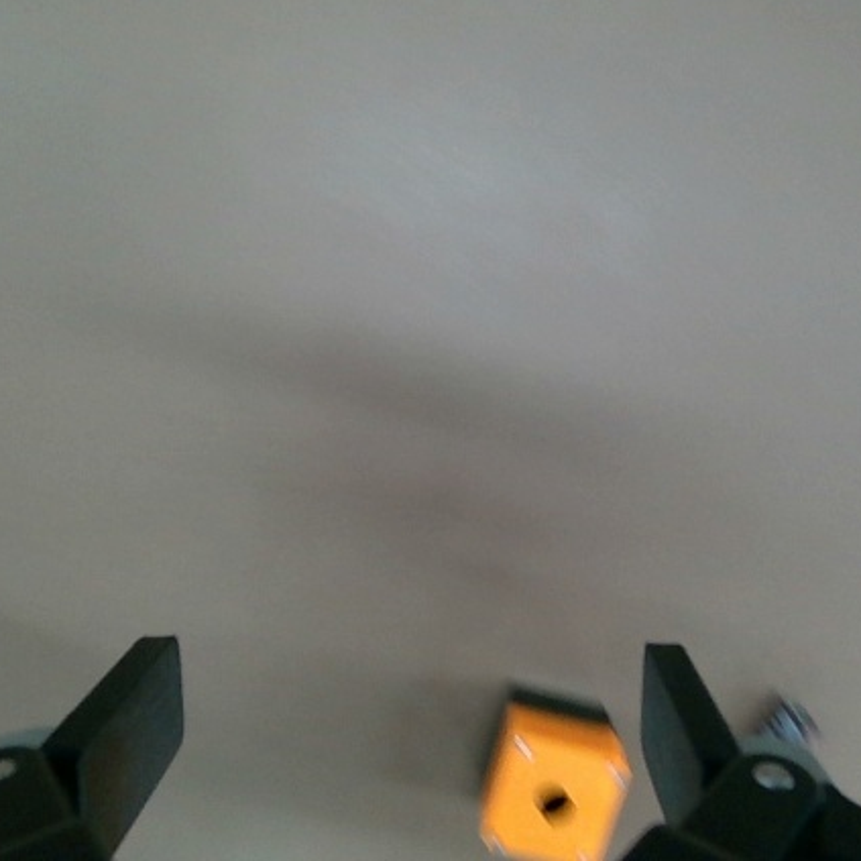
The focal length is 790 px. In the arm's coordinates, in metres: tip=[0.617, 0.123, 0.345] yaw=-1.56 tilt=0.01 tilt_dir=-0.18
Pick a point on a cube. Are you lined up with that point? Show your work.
Cube: pixel (554, 800)
Going straight down, the gripper lands at: (448, 412)
Offset right in the image ≈ 0.063 m
Offset up in the image ≈ -0.241 m
Image right, in the arm's axes = (cos(yaw), sin(yaw)) = (cos(-1.56), sin(-1.56)) = (0.011, -1.000)
Image up, in the arm's axes = (-sin(yaw), cos(yaw)) = (1.000, 0.011)
Move = offset right * image right + offset up * image up = 0.063 * (0.011, -1.000) + (-0.241) * (1.000, 0.011) = (-0.240, -0.066) m
Goal = tip + move = (0.617, 0.123) + (-0.240, -0.066) = (0.377, 0.057) m
Length of the move = sqrt((-0.240)^2 + (-0.066)^2) = 0.249 m
Lined up (within 0.02 m)? 0.249 >= 0.02, so no
